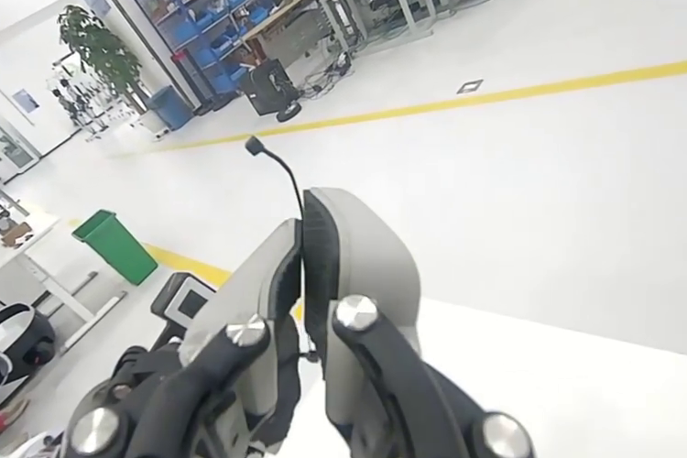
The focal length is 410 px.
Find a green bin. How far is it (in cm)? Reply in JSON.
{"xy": [103, 234], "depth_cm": 244.2}
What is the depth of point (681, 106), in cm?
146.0
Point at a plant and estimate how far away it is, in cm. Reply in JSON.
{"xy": [103, 53], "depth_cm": 518.8}
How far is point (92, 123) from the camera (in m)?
6.260
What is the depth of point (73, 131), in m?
6.440
